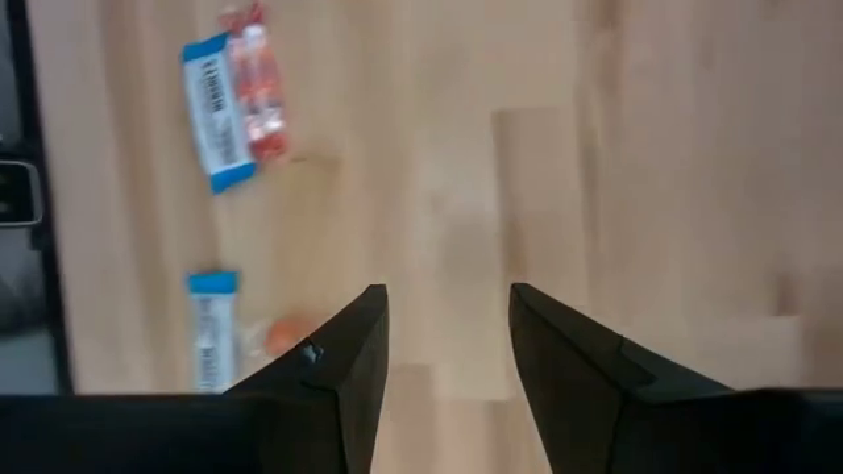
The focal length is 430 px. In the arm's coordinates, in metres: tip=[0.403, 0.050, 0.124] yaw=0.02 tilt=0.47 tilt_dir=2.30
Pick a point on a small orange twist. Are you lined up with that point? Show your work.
Small orange twist: at (281, 337)
Where the gripper would land: (512, 269)
Error right in the picture ≈ -0.138 m
Error up in the picture ≈ -0.046 m
Picture right, in the arm's axes = (cos(yaw), sin(yaw)) = (cos(0.02), sin(0.02)) = (1.000, 0.020)
Picture up, in the arm's axes = (-sin(yaw), cos(yaw)) = (-0.020, 1.000)
Move = error right × picture right + error up × picture up = -0.138 × (1.000, 0.020) + (-0.046) × (-0.020, 1.000) = (-0.137, -0.049) m
New position = tip + move = (0.403, 0.050) + (-0.137, -0.049) = (0.266, 0.001) m
Length of the move = √((-0.137)² + (-0.049)²) = 0.145 m
Lined up (within 0.02 m)? 0.145 ≥ 0.02, so no
